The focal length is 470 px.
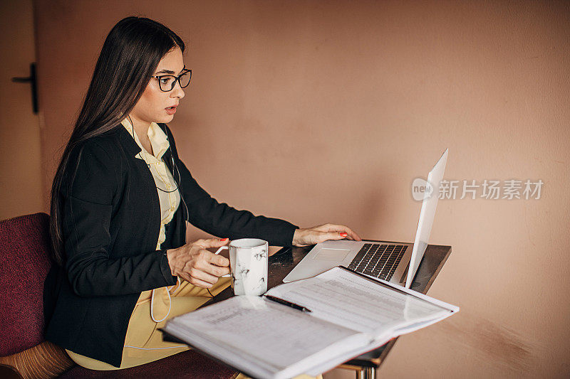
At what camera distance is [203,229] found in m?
1.66

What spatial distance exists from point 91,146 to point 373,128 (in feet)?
3.57

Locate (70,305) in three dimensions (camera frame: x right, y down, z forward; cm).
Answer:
(-54, 29, 117)

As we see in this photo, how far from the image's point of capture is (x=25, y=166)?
3031 mm

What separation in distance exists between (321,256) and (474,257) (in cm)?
74

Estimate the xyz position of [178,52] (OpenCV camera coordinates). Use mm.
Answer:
(-309, -397, 1357)

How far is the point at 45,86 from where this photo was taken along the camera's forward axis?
2.70m

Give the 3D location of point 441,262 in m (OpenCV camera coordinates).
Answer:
(0.44, 0.20, 1.30)

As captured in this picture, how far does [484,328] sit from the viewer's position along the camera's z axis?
1.77m

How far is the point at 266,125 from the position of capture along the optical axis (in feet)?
6.89

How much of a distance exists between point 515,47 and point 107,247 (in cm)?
146

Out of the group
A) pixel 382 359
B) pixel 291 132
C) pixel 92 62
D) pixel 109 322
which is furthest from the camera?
pixel 92 62

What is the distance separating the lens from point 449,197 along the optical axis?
1.78 meters

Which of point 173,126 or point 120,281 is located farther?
point 173,126

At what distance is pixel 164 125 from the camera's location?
1640 millimetres

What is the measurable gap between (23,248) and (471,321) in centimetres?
155

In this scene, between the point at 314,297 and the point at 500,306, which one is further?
the point at 500,306

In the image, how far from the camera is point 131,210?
1.26 m

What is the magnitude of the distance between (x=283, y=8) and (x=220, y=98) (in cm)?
49

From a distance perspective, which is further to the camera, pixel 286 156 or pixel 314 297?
pixel 286 156

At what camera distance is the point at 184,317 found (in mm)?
856

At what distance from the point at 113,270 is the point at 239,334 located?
0.45m

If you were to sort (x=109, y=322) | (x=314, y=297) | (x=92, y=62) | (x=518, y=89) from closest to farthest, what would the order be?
(x=314, y=297) → (x=109, y=322) → (x=518, y=89) → (x=92, y=62)
